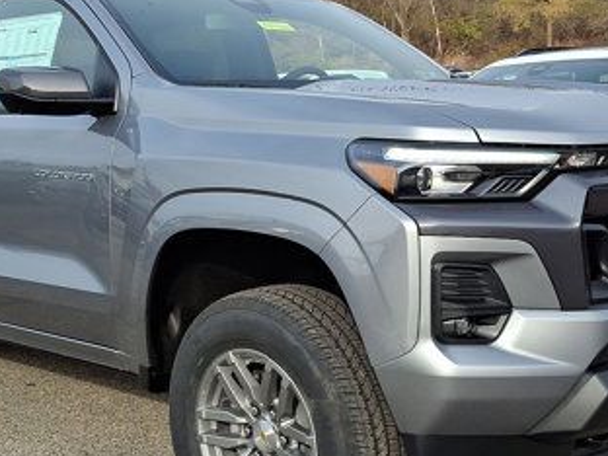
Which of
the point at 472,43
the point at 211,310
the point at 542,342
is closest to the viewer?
the point at 542,342

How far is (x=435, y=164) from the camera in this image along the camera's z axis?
8.95 feet

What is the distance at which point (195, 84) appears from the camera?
11.6 ft

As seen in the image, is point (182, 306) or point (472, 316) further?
point (182, 306)

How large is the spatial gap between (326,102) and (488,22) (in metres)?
56.5

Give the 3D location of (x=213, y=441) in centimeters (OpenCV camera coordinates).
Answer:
(-28, 65, 327)

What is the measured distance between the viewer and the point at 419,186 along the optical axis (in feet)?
8.97

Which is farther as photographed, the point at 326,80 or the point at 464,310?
the point at 326,80

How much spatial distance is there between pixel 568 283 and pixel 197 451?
1.28 meters

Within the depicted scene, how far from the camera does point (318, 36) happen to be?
419 centimetres

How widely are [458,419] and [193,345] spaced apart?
92 centimetres

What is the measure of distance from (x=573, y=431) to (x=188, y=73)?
5.74 ft

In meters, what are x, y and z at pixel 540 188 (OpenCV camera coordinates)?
(0.60, -0.10, 2.75)

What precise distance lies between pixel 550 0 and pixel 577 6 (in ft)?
4.60

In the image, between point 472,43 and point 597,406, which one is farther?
point 472,43

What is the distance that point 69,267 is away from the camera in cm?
373

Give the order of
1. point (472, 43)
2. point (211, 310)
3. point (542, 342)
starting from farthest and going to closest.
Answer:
point (472, 43) → point (211, 310) → point (542, 342)

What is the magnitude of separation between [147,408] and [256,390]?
187cm

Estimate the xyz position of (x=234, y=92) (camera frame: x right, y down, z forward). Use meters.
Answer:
(-0.22, -0.43, 3.38)

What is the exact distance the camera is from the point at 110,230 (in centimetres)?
355

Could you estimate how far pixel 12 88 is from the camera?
3.48 meters

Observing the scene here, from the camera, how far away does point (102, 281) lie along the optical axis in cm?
360

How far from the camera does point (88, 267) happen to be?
3.65 metres
